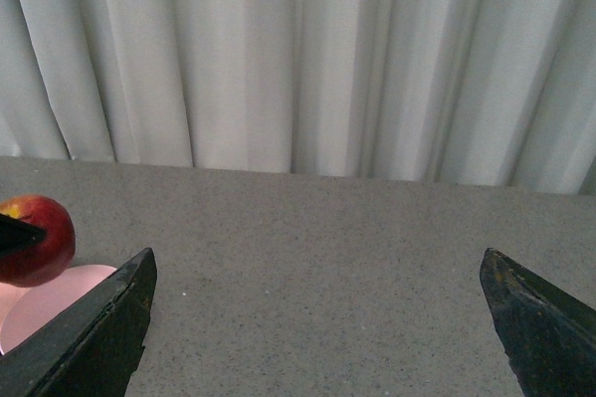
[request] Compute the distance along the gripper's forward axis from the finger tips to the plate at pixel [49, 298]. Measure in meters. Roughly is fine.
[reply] Estimated 0.21 m.
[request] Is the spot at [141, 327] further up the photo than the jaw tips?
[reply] No.
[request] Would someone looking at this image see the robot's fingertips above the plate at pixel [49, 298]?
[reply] Yes.
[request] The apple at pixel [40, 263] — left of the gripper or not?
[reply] yes
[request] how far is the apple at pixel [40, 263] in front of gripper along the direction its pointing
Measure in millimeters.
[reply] 165 mm in the pointing direction.
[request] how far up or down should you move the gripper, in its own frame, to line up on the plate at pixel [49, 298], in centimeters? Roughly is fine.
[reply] The up/down offset of the plate at pixel [49, 298] from the tool axis, in the tool frame, is 25 cm down.
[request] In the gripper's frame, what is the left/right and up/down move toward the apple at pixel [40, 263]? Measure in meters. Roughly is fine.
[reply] It's 0.20 m left and 0.16 m down in the gripper's frame.
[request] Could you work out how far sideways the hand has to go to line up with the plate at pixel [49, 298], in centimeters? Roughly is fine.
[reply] 25 cm left, more or less.
